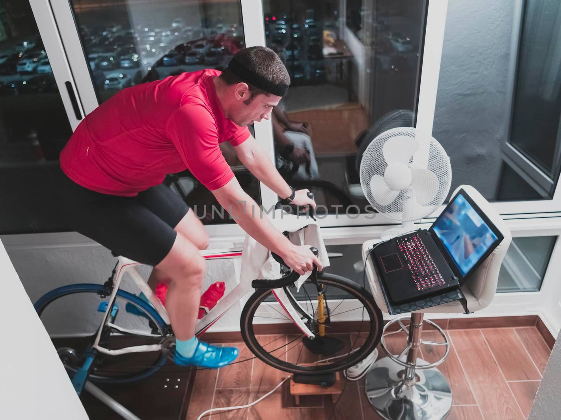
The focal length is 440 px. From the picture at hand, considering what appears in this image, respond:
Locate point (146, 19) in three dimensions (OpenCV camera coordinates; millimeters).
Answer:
(-518, -738, 1691)

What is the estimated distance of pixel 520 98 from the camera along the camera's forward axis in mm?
2105

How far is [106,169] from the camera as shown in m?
1.46

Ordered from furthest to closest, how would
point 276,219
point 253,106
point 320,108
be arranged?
point 320,108
point 276,219
point 253,106

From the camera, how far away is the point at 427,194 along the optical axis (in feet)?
5.24

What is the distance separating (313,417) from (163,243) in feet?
3.45

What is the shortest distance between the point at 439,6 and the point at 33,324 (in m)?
1.62

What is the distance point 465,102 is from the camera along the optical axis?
7.65ft

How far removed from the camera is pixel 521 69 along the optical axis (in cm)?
205

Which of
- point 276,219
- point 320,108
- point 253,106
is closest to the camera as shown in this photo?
point 253,106

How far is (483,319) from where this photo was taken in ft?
7.46

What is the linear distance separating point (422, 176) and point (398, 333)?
1101mm

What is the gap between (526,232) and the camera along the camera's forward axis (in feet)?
6.61

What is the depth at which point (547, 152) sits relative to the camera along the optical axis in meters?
2.06

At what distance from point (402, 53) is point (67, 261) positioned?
1.78 meters

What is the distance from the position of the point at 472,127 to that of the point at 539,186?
1.82ft

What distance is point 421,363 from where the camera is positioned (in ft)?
6.92

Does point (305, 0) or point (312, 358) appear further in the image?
point (312, 358)

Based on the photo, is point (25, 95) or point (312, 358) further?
point (312, 358)

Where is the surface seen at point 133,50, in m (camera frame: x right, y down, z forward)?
(-0.59, -0.64, 1.75)

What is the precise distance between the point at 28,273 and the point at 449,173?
197cm

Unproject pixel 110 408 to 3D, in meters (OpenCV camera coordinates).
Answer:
(-0.79, 0.92, 2.01)

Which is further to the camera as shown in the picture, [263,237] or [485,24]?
[485,24]
